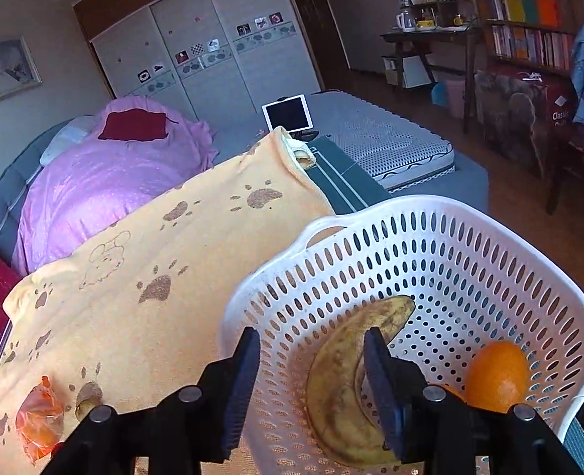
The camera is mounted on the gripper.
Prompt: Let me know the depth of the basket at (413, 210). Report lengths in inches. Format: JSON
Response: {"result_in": 7.5}

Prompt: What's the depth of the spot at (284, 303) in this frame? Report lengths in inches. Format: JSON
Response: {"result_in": 7.5}

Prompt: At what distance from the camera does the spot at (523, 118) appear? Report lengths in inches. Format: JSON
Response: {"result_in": 47.3}

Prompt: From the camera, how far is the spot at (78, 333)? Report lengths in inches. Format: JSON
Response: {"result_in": 12.0}

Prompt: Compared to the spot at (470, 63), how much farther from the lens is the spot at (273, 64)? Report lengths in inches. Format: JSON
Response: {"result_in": 65.0}

